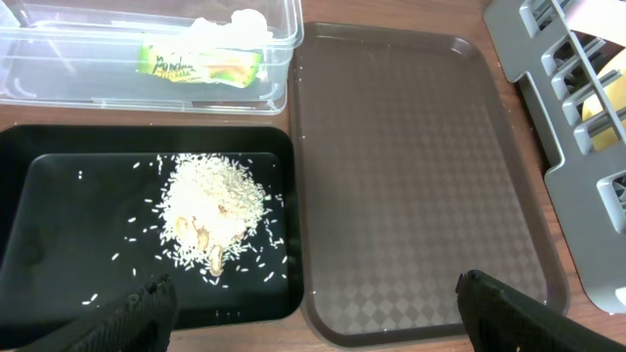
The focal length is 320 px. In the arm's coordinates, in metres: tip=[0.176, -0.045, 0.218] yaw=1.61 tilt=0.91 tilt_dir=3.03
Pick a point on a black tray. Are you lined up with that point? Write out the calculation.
Black tray: at (66, 214)
Where the gripper would land if lowered straight down: (267, 311)
Error right in the picture ≈ -0.196 m
Error up in the picture ≈ 0.080 m
Picture right, in the arm's axes = (cos(yaw), sin(yaw)) = (cos(1.61), sin(1.61)) = (-0.039, 0.999)
Picture up, in the arm's axes = (-sin(yaw), cos(yaw)) = (-0.999, -0.039)
Move = error right × picture right + error up × picture up = -0.196 × (-0.039, 0.999) + 0.080 × (-0.999, -0.039) = (-0.072, -0.199) m
Goal = tip + move = (0.176, -0.045) + (-0.072, -0.199) = (0.104, -0.244) m
Length of the move = √((-0.072)² + (-0.199)²) = 0.212 m
Lined up (within 0.02 m)? 0.212 ≥ 0.02, so no
